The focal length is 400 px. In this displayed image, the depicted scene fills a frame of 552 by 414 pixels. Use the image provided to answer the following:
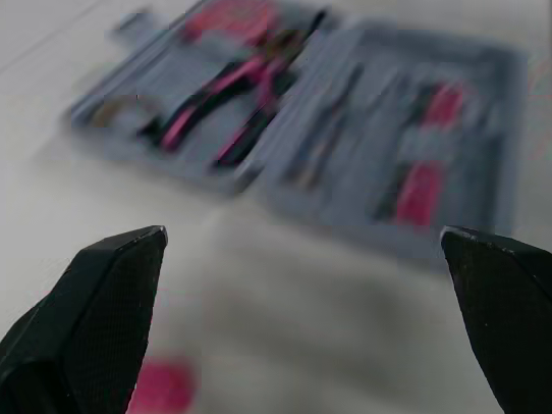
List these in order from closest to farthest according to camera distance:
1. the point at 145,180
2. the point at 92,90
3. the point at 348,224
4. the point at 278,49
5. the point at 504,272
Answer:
1. the point at 504,272
2. the point at 348,224
3. the point at 145,180
4. the point at 92,90
5. the point at 278,49

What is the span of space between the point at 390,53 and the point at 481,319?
0.253 m

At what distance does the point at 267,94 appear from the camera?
0.835ft

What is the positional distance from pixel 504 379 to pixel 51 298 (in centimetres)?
8.2

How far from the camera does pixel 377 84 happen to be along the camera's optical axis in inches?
10.49

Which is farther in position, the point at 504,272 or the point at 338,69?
the point at 338,69

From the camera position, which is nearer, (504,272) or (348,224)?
(504,272)

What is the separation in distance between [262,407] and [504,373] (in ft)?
0.320

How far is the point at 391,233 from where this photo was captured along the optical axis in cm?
18.7

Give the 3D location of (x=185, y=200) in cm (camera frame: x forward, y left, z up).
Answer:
(21.5, 4.8, 0.4)

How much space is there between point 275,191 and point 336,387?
0.093 m

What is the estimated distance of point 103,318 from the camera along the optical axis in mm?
66

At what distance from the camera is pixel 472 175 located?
0.222m

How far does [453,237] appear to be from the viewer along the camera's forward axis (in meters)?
0.099

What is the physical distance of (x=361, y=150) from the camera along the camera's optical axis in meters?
0.232

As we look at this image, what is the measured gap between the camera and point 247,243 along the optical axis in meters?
0.198

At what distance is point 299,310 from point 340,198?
2.51 inches

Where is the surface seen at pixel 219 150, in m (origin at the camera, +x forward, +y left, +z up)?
(0.227, 0.031, 0.032)

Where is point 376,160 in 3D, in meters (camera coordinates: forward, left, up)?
(0.228, -0.056, 0.026)

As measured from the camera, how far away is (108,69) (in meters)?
0.293

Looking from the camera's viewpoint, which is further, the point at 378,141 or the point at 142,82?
the point at 142,82

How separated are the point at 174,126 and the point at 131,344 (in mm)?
177

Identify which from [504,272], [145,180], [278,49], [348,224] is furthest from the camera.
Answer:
[278,49]
